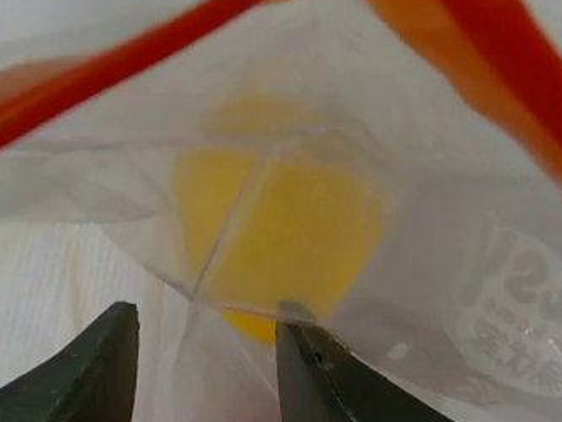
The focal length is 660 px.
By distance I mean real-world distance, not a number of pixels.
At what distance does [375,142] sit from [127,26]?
0.109 metres

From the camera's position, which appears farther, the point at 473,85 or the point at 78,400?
the point at 473,85

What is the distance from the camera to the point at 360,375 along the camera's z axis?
101mm

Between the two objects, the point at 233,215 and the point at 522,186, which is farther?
the point at 522,186

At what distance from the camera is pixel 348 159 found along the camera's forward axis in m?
0.250

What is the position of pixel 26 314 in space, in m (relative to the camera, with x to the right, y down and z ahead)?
(-0.108, 0.044, 0.272)

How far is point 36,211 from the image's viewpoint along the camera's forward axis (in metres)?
0.270

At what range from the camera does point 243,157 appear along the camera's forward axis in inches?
8.82

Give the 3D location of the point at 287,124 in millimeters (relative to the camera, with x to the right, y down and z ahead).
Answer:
(2, -33, 255)

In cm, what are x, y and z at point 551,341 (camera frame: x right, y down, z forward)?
(9.2, 4.5, 23.4)

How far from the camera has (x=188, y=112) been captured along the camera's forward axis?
25.9 centimetres

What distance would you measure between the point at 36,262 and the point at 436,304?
162mm

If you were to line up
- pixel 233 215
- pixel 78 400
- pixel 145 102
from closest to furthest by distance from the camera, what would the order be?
pixel 78 400 < pixel 233 215 < pixel 145 102

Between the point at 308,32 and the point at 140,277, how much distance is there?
0.116 metres

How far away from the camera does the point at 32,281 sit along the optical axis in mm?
271

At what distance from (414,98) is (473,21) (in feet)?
0.111

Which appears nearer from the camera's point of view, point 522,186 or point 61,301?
point 522,186

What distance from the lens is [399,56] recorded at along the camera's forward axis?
0.250 metres

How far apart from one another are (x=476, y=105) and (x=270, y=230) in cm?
9.1

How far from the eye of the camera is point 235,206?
0.713 feet

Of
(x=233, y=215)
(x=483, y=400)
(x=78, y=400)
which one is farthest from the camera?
(x=483, y=400)

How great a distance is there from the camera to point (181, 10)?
0.259 meters

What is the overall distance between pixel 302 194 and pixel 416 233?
5.4 centimetres
